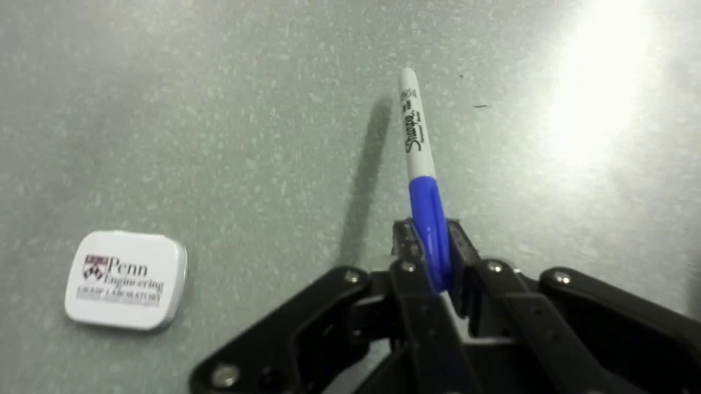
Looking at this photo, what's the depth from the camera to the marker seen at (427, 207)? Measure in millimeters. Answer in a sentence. The marker seen at (427, 207) appears at a camera distance of 162 millimeters.
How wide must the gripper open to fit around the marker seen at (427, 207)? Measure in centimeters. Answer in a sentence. For the marker seen at (427, 207), the width is 1.1 centimeters.
